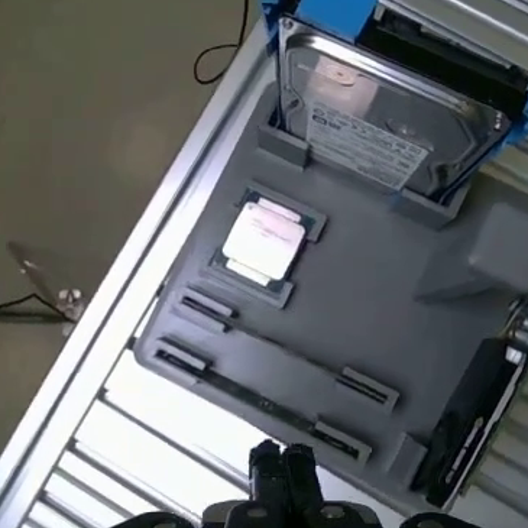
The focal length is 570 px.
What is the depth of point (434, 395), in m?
0.346
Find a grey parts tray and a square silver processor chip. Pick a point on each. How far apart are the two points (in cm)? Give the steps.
Grey parts tray: at (329, 355), depth ≈ 35.4 cm
Square silver processor chip: at (261, 246), depth ≈ 34.9 cm
Difference in the image plane ≈ 7.9 cm
Depth difference = 35.4 - 34.9 = 0.5 cm
Total distance = sqrt(difference in the image plane^2 + depth difference^2) = sqrt(7.9^2 + 0.5^2) = 7.9 cm
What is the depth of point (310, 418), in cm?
35.1
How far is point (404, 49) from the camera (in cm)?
21.6
